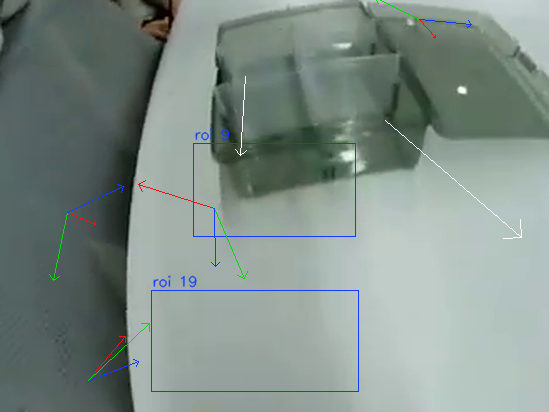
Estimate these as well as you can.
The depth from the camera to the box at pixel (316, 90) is 8.3 in.
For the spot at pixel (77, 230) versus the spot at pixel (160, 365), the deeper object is the spot at pixel (77, 230).
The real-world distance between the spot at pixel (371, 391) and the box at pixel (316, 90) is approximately 6.8 in.
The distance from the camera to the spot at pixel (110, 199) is 9.9 in.
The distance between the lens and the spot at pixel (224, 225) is 8.2 in.
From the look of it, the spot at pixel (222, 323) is 6.9 in from the camera.
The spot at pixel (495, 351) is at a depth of 5.3 in.
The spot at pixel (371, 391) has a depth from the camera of 5.5 in.
